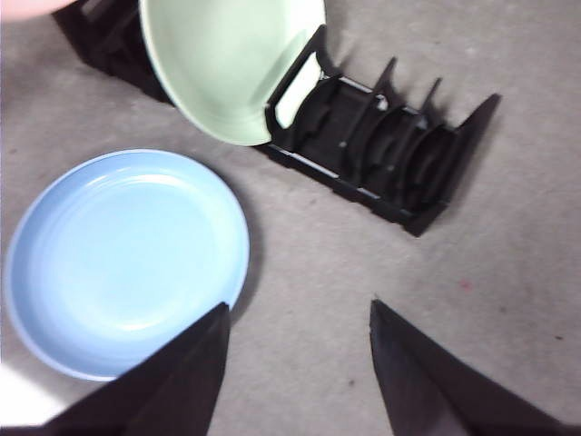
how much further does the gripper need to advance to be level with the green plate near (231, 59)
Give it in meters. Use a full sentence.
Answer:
Moving straight along its axis, the tool tip reaches the level of the green plate near (231, 59) after 0.299 metres.
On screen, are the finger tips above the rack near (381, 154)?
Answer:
No.
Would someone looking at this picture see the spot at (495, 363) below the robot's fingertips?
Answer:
Yes.
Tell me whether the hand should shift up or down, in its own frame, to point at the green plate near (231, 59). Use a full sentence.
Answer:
To aim directly at the green plate near (231, 59), the end effector must shift, in its own frame, up.
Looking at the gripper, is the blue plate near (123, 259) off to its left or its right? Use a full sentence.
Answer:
To bring the tool in line with the blue plate near (123, 259), nudge it left.
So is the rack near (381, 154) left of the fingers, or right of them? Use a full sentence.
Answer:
Relative to the gripper, the rack near (381, 154) is on the right.
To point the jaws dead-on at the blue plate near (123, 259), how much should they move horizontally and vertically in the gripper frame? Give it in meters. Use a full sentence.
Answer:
In the tool frame, pointing the fingers straight at the blue plate near (123, 259) calls for a shift of 0.155 metres left and 0.095 metres down.
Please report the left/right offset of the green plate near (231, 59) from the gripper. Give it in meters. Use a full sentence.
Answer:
The left/right gap between the gripper fingers and the green plate near (231, 59) measures 0.060 metres left.
